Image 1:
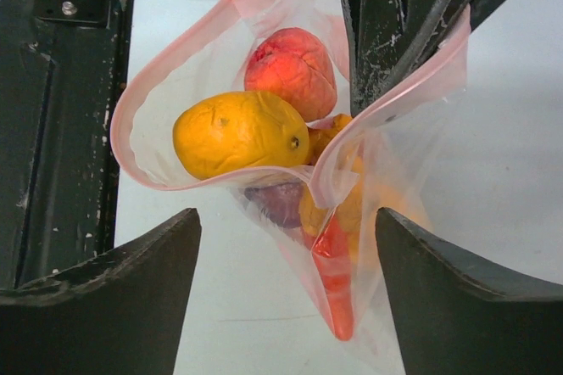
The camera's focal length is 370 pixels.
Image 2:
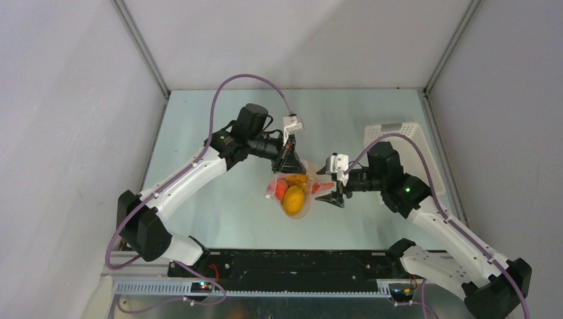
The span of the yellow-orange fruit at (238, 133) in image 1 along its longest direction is 2.7 inches.
